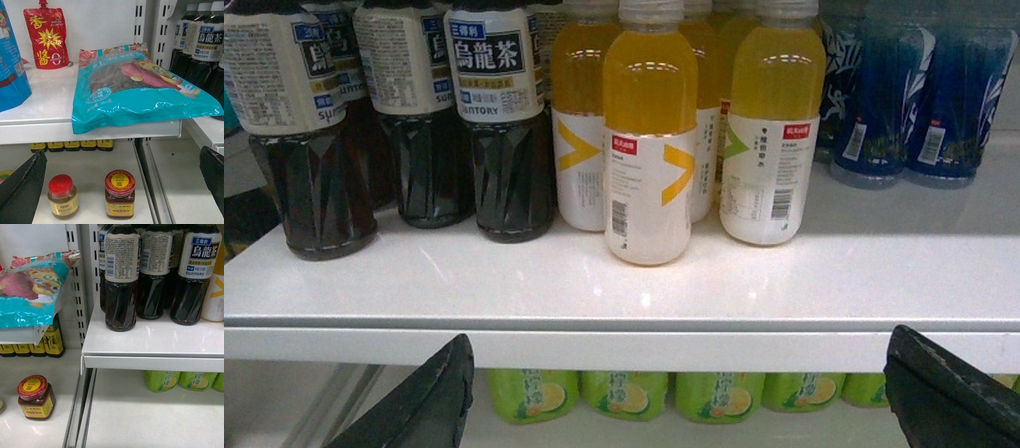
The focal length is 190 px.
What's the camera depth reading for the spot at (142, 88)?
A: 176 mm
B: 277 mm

B: 277 mm

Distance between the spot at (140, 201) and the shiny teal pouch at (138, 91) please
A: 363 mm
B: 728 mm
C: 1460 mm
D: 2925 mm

A: 363 mm

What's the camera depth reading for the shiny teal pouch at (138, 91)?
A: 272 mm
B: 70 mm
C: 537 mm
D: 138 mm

A: 272 mm

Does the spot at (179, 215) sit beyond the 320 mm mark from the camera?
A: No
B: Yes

B: Yes

